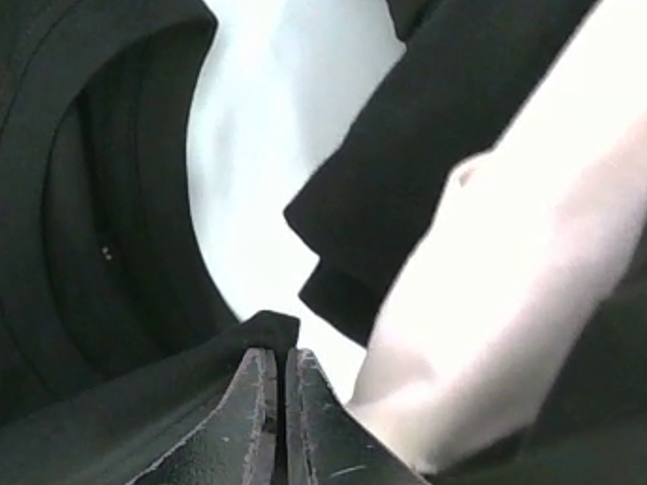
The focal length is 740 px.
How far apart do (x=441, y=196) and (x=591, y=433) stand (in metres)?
0.075

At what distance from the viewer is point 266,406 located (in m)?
0.108

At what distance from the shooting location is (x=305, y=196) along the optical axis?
0.178m

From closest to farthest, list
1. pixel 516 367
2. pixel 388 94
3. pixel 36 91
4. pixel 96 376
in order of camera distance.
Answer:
pixel 516 367 → pixel 388 94 → pixel 36 91 → pixel 96 376

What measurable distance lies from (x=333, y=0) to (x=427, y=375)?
0.442 feet

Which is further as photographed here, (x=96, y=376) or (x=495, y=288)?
(x=96, y=376)

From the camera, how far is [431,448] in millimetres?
147

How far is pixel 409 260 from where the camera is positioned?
0.167m

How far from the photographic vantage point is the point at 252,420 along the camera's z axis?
0.330 feet

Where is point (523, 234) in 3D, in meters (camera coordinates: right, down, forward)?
(0.038, -0.001, 0.143)

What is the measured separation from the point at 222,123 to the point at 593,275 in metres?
0.139

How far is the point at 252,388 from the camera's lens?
116 mm

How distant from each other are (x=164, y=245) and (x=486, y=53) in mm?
128

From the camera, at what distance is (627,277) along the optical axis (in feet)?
0.378

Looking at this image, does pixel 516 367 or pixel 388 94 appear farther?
pixel 388 94

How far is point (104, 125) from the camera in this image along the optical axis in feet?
0.745

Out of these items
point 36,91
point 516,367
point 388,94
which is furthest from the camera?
point 36,91

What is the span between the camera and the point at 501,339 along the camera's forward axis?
140 millimetres

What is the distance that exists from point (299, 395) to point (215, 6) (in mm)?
156

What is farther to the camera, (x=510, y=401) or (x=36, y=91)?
(x=36, y=91)

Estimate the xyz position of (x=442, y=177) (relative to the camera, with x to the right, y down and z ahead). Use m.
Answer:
(0.026, -0.014, 0.164)

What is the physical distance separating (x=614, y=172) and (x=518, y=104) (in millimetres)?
27

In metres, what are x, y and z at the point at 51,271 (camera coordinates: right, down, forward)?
(-0.090, 0.010, 0.239)
